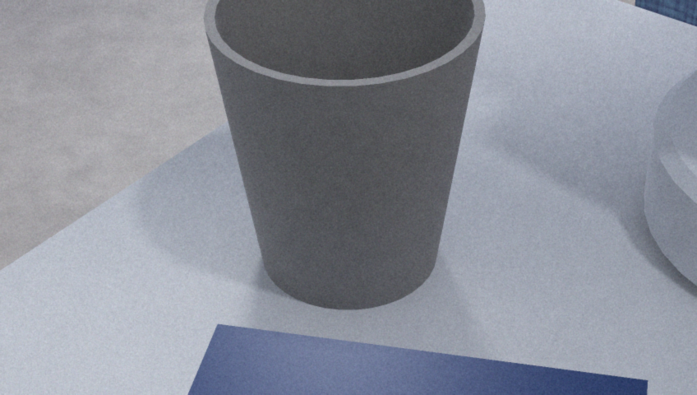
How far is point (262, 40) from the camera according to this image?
41.5 centimetres

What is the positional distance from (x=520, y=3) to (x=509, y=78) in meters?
0.056

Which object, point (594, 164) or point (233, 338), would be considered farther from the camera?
point (594, 164)

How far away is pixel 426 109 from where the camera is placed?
0.369 meters

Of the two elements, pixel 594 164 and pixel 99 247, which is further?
pixel 594 164

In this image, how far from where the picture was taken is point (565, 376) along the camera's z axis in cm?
32.5

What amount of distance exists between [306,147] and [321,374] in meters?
0.070

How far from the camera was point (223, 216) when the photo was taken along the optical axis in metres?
0.452

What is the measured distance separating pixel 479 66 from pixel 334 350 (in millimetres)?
213

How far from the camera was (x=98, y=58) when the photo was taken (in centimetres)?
206.1

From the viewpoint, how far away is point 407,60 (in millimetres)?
424

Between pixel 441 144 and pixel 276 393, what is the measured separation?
0.315 feet

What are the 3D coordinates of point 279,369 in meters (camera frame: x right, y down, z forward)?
(-0.016, 0.040, 0.328)

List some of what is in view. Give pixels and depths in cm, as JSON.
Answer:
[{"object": "cup", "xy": [346, 142], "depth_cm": 36.8}]

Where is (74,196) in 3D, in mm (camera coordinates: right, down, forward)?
(-348, -2, 1792)

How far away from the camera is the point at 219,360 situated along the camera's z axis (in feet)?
1.087

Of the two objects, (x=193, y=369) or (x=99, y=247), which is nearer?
(x=193, y=369)

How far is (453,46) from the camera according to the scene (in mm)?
405
